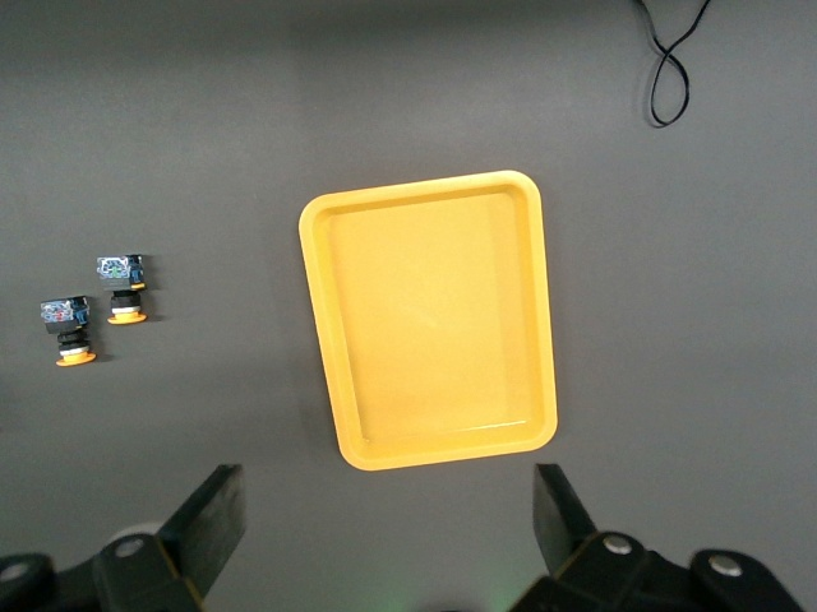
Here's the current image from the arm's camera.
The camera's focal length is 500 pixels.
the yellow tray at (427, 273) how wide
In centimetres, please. 26.3 cm
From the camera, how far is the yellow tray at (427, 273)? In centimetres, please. 57.7 cm
